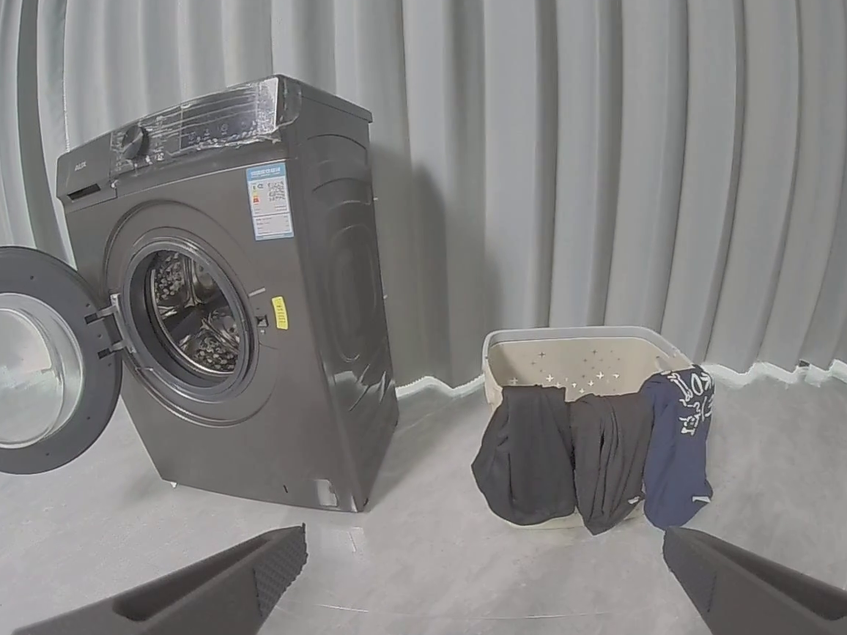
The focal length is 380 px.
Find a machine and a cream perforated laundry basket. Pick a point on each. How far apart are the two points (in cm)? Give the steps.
Machine: pixel (248, 365), depth ~ 62.9 cm
Cream perforated laundry basket: pixel (595, 358), depth ~ 83.8 cm
Offset in the image plane ~ 67.8 cm
Depth offset = 83.8 - 62.9 = 20.9 cm
Distance = sqrt(offset in the image plane**2 + depth offset**2) = sqrt(67.8**2 + 20.9**2) = 70.9 cm
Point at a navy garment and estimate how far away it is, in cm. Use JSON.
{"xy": [678, 487], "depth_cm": 58.5}
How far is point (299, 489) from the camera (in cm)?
74.8
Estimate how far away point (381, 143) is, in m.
0.97
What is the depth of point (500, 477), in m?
0.60
